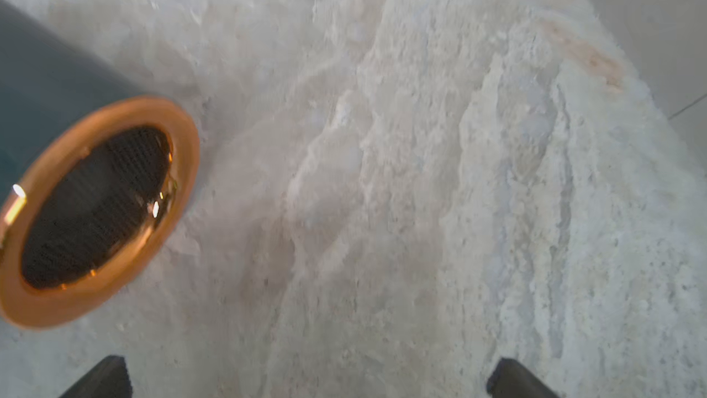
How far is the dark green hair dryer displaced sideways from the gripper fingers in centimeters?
left 6.7 centimetres
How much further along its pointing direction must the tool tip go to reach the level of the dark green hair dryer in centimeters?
1.6 centimetres
